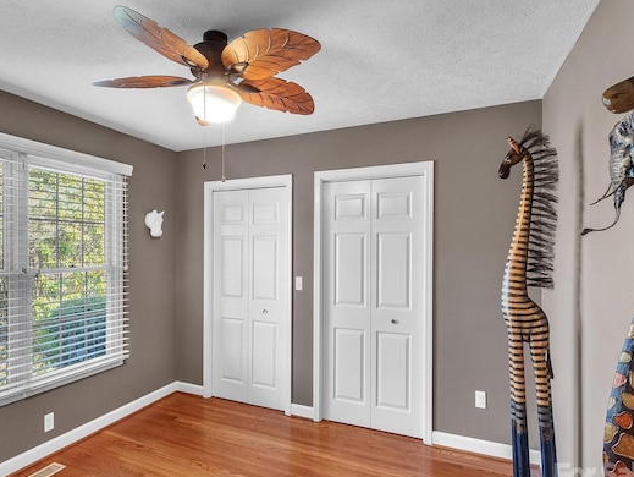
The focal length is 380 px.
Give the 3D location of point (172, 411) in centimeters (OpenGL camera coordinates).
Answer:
(-130, -156, -337)

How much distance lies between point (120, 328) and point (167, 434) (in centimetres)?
96

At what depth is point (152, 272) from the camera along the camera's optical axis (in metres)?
3.56

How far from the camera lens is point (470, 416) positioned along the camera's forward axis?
9.42ft

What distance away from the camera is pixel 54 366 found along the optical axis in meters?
2.66

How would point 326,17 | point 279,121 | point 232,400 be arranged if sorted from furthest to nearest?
point 232,400 → point 279,121 → point 326,17

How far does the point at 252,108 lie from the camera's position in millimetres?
2753

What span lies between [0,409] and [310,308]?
89.0 inches

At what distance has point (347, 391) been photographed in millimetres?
3263

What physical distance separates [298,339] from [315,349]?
0.19 meters

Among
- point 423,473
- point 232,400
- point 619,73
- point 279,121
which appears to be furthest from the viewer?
point 232,400

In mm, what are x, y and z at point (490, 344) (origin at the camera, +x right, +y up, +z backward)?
(1223, -752, -2827)

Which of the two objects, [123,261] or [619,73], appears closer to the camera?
[619,73]

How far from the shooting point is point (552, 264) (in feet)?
7.73

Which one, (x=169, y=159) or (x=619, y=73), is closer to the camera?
(x=619, y=73)

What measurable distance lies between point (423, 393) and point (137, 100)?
9.78 feet

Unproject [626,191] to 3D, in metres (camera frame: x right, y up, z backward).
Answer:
(1.00, 0.15, -1.34)

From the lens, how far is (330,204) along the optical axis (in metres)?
3.33

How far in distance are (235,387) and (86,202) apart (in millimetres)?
2130

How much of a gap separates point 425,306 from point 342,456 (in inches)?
48.7

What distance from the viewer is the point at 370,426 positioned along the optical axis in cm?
317

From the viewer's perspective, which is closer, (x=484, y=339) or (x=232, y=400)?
(x=484, y=339)

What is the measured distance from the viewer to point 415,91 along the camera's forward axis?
2.54 meters
